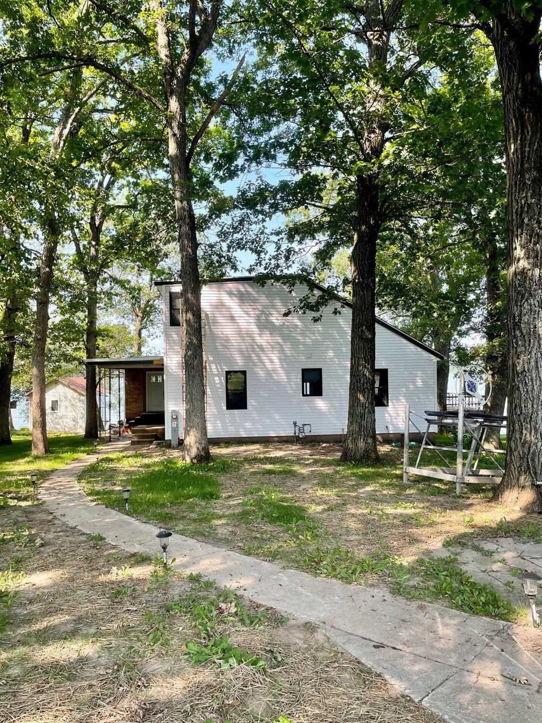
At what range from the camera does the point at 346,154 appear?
985 cm

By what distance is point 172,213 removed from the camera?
13.1 meters

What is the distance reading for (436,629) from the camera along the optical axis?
323cm

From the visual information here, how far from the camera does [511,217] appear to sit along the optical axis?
6.20 metres

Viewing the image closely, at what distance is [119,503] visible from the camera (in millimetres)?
7355

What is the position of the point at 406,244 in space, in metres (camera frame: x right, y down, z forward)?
(4.57, -3.92, 14.90)

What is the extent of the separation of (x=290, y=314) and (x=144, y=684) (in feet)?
43.5

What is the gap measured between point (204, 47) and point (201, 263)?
534 cm

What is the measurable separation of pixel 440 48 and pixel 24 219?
1222 centimetres

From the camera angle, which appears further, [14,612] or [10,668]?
[14,612]

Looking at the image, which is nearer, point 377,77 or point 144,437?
point 377,77

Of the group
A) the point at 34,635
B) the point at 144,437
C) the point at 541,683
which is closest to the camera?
the point at 541,683

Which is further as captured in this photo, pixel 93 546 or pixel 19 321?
pixel 19 321

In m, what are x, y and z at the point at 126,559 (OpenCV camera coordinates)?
(-1.57, 2.15, 4.80)

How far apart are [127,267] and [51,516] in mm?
16352

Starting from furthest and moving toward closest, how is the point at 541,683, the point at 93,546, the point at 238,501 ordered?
1. the point at 238,501
2. the point at 93,546
3. the point at 541,683

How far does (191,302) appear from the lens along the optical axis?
36.0 ft

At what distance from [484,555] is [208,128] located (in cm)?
1568

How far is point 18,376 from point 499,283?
28873 mm

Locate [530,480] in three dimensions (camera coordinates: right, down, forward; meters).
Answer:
(3.51, 1.60, 5.99)

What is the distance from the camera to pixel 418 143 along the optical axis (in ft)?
28.3

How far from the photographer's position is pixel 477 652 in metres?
2.93

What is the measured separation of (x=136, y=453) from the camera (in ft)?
44.5
